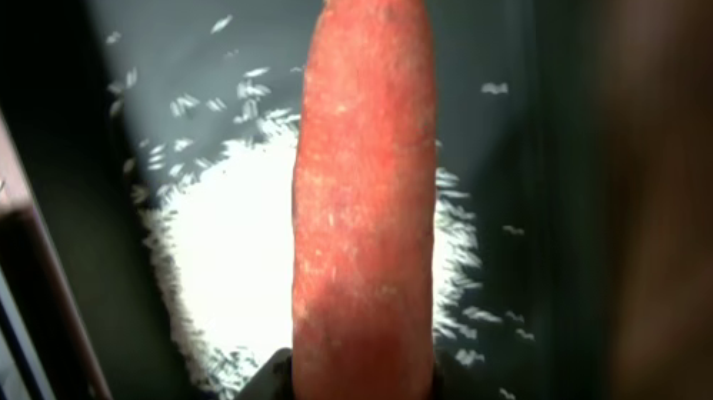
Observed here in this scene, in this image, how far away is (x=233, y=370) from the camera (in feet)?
0.72

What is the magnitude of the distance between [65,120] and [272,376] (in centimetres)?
14.8

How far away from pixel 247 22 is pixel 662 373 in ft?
0.73

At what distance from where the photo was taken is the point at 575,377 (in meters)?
0.20

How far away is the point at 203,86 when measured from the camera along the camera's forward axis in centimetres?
18.2

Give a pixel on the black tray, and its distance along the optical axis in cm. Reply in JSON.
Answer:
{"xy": [110, 122], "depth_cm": 19.1}

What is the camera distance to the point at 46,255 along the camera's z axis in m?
0.22

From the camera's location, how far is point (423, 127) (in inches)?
2.83

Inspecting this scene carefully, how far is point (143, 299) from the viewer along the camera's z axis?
20.5 cm

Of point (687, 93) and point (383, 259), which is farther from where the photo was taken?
point (687, 93)

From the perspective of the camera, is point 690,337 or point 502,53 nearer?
point 502,53

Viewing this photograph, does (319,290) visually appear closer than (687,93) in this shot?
Yes

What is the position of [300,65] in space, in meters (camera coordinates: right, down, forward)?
(-0.021, -0.051, 0.176)

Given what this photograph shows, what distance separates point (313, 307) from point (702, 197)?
17.0 cm

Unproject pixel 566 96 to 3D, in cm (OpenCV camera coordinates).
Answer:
(7.6, -3.8, 16.9)

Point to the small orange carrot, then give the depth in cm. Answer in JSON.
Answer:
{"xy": [365, 179], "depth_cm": 7.0}

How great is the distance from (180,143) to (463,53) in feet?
0.38

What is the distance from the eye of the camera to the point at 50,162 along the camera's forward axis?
6.57 inches

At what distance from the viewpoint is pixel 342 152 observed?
0.07 metres
